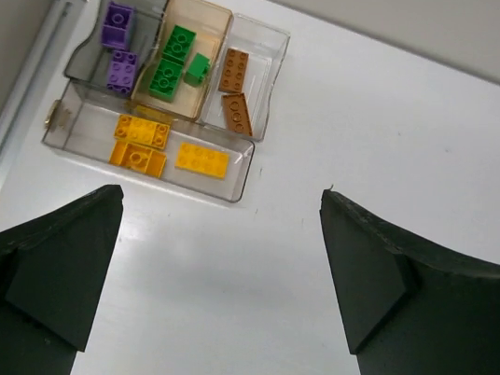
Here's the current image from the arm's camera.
* **the green brick at pixel x=166, y=76 lateral side vs the fingertips:** Left.
* **forward fingertip travel left to the purple brick at pixel x=118, y=22:** 34 centimetres.
* **the brown lego at pixel x=235, y=62 from gripper fingertips:** 39 centimetres.
* **lateral correction for the purple brick at pixel x=118, y=22:** Left.
